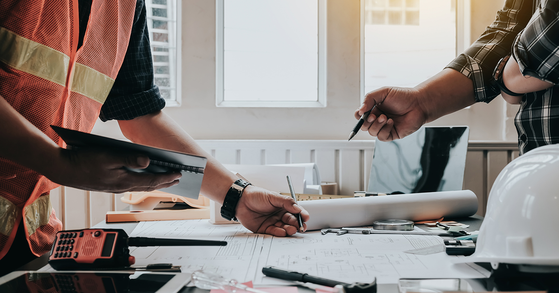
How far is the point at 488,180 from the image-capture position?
162cm

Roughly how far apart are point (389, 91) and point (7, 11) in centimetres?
82

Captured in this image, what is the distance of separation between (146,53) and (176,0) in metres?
0.97

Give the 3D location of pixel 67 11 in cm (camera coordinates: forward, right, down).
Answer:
(66, -40, -26)

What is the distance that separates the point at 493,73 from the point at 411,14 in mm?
1150

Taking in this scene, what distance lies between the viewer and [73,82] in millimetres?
701

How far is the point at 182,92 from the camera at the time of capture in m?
1.75

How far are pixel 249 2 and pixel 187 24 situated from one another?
0.34 m

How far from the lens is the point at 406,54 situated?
177 centimetres

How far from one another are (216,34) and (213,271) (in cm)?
142

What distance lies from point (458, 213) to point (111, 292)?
2.79ft

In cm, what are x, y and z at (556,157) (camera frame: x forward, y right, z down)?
(45, 36, 1)

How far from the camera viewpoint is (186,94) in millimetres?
1750

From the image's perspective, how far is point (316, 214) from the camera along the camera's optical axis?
0.83 metres

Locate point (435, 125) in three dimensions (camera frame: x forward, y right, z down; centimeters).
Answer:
(176, 79, -11)

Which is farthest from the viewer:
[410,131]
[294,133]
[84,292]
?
[294,133]

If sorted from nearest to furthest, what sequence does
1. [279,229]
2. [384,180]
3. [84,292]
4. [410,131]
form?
1. [84,292]
2. [279,229]
3. [410,131]
4. [384,180]

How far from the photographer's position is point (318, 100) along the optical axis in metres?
1.81

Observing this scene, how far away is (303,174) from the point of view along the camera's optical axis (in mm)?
1160

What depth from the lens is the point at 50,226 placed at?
0.72 m

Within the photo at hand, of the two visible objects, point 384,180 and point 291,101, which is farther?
point 291,101

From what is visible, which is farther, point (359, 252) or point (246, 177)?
point (246, 177)

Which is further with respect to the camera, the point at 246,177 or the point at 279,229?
the point at 246,177
